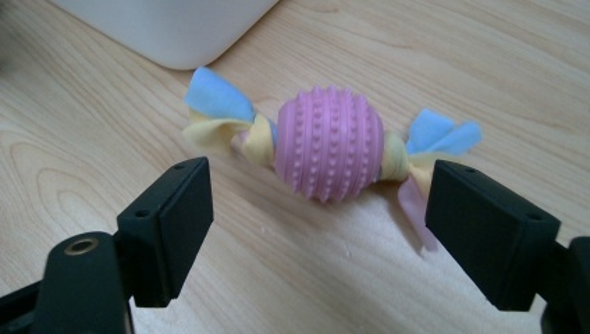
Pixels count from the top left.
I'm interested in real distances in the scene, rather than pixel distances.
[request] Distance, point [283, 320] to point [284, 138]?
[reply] 8.8 cm.
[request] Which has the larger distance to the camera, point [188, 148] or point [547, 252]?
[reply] Point [188, 148].
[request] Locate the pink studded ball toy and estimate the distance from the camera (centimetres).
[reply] [329, 142], 13.1 cm
